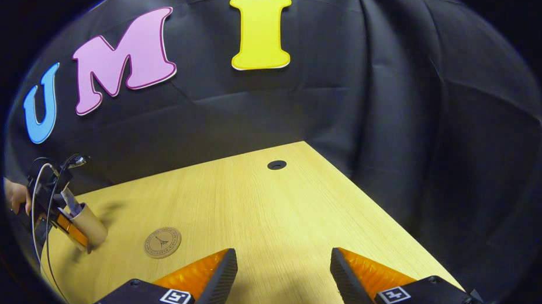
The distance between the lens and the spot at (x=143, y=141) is 51.1 centimeters.
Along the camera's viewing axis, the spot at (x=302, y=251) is 24.3 centimeters out.
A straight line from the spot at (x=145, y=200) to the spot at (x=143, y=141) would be 21.4 centimeters long.
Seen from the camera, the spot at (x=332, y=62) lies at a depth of 52.0 centimeters.
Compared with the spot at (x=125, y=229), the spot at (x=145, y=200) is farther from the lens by 12.4 centimeters.
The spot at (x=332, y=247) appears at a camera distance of 23.9 centimeters.
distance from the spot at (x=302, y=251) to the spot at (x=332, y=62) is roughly 58.9 centimeters
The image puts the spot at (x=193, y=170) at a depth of 57.8 centimeters.
